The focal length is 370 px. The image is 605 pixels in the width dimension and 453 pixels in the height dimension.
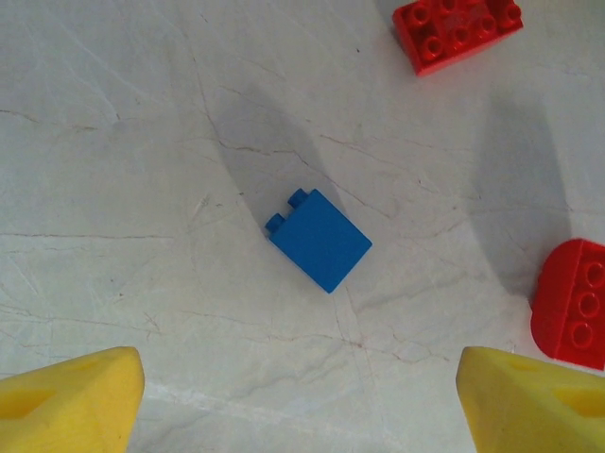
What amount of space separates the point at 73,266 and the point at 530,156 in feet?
0.802

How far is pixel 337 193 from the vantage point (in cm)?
18.7

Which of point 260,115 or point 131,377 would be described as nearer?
point 131,377

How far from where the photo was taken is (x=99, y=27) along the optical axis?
167 millimetres

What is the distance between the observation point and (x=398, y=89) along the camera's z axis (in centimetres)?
19.5

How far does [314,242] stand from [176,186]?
6.9 centimetres

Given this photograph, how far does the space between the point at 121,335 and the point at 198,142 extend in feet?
0.314

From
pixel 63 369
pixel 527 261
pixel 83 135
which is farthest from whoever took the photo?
pixel 527 261

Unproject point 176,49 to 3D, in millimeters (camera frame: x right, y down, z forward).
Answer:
(-57, -84, 173)

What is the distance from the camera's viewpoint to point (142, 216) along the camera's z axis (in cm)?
17.0

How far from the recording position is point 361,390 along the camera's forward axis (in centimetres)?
18.9

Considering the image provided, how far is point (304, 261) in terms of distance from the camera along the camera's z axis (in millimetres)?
169

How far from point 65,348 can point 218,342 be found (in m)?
0.067

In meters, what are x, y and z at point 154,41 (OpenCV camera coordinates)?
(-0.066, -0.087, 0.171)

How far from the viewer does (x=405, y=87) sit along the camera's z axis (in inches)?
7.69

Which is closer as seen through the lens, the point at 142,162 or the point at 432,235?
the point at 142,162

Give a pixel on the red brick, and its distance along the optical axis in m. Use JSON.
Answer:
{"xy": [457, 33], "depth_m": 0.179}

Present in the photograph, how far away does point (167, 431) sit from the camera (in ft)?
0.559
